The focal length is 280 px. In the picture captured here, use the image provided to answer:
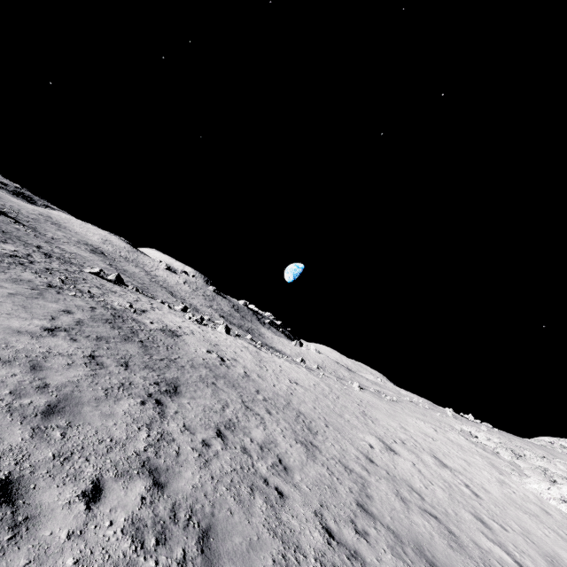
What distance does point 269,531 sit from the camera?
211 inches

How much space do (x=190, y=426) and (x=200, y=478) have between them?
2.06 metres

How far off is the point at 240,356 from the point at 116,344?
10907 millimetres

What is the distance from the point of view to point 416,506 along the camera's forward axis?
30.3 ft

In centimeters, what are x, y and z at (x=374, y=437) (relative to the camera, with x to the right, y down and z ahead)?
(465, 787, 1452)

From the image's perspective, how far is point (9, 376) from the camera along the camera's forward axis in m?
5.98

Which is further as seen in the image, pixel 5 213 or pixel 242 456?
pixel 5 213

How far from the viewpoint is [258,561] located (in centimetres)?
457

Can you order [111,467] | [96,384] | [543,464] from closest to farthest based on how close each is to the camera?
1. [111,467]
2. [96,384]
3. [543,464]

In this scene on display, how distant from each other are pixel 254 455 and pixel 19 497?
17.5 ft

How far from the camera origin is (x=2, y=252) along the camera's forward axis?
2011 centimetres

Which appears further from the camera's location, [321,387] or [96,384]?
[321,387]

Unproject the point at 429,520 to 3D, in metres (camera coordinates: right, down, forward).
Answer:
(4.45, 7.24, 8.66)

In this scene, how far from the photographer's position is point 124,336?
1301 cm

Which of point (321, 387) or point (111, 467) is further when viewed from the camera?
point (321, 387)

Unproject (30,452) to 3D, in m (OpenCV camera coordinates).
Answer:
(-3.97, 2.65, 4.45)

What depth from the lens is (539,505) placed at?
42.9 ft

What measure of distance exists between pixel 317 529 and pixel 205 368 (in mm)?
9380

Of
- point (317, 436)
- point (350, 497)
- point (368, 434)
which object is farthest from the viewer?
point (368, 434)

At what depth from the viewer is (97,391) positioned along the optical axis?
282 inches

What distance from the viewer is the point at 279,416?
11938mm

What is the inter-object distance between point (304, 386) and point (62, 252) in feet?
142

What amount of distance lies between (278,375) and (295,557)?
15.2m
